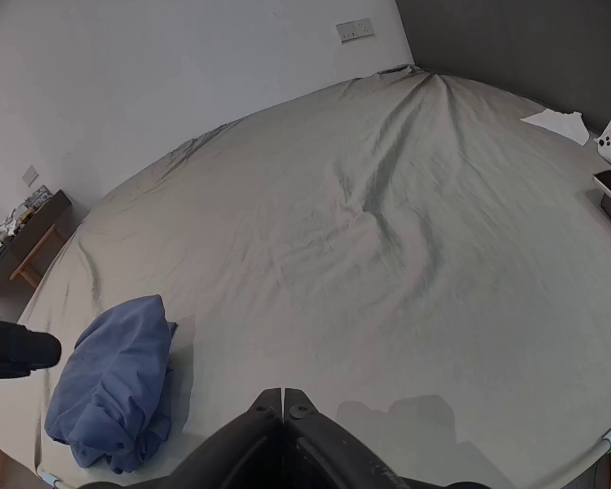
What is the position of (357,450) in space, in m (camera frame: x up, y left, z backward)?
(-0.056, -0.016, -0.059)

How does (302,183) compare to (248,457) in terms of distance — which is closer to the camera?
(248,457)

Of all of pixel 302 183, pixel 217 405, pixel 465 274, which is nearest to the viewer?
pixel 217 405

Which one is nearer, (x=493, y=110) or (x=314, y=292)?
(x=314, y=292)

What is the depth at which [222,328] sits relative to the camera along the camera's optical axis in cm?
29.5

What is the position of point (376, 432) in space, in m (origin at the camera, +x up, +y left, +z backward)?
(-0.142, -0.057, -0.167)

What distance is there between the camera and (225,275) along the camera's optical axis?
14.41 inches

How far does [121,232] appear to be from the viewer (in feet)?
2.282

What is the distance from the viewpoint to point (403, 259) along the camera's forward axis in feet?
0.943

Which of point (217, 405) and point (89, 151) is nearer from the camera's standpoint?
point (217, 405)

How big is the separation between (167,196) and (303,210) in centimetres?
53.8

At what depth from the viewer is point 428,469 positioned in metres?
0.132

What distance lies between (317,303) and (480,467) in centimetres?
22.0

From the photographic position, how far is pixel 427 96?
68.9cm

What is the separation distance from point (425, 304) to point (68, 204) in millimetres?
2087

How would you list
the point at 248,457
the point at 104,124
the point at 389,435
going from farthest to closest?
1. the point at 104,124
2. the point at 389,435
3. the point at 248,457

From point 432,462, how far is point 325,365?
126 mm

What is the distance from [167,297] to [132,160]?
53.67 inches

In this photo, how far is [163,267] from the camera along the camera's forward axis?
445mm

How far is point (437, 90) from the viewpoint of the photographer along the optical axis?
720 millimetres

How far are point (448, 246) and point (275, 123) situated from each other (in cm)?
83.0

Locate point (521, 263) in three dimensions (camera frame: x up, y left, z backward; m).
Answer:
(-0.013, -0.233, -0.228)

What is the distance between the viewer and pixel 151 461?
0.594 ft
